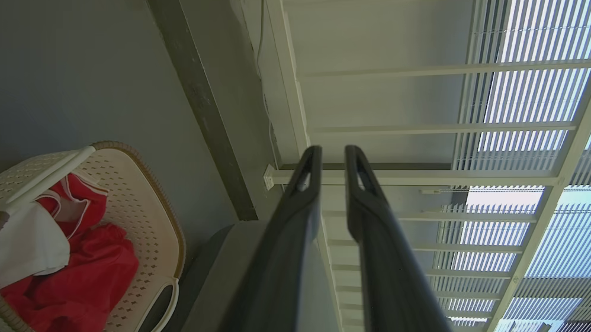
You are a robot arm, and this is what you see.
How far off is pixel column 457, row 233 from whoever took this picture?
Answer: 116.5 cm.
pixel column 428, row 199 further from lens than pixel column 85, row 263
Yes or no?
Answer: Yes.
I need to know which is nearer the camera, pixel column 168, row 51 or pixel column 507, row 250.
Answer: Pixel column 168, row 51.
